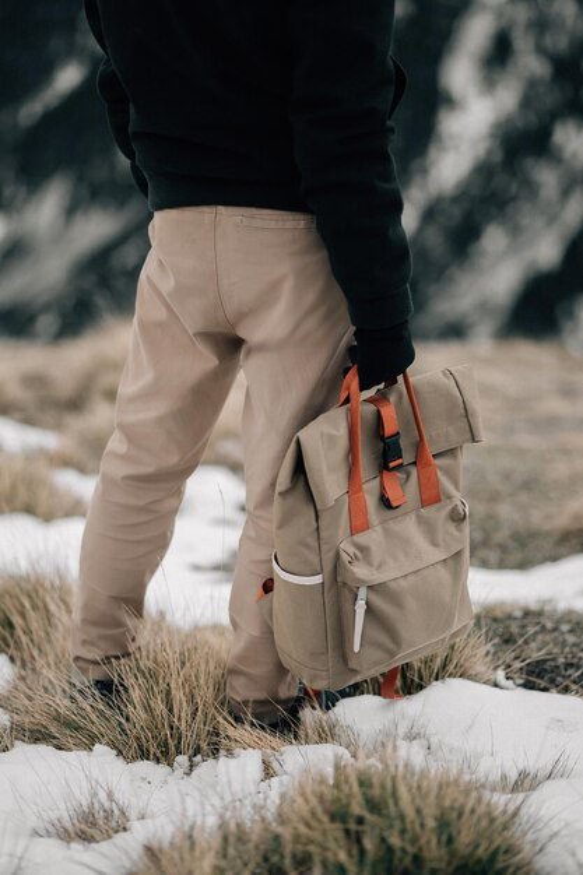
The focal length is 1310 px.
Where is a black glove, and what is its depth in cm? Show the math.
Pixel: (380, 354)
Edges: (344, 375), (410, 331)
Apparent size = √((410 − 344)² + (375 − 331)²) = 79 px
Physical size ≈ 12.9 cm
Depth = focal length × physical size / apparent size = 1310 × 12.9 / 79 = 213.9 cm
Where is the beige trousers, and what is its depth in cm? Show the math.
Pixel: (181, 403)
Edges: (105, 675), (260, 210)
Apparent size = √((260 − 105)² + (675 − 210)²) = 490 px
Physical size ≈ 86.6 cm
Depth = focal length × physical size / apparent size = 1310 × 86.6 / 490 = 231.5 cm
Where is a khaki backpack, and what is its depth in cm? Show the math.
Pixel: (375, 530)
Edges: (333, 689), (417, 376)
Apparent size = √((417 − 333)² + (689 − 376)²) = 324 px
Physical size ≈ 54.9 cm
Depth = focal length × physical size / apparent size = 1310 × 54.9 / 324 = 222.0 cm
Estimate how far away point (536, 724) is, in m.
2.456
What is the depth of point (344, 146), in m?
2.015
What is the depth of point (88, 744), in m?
2.350
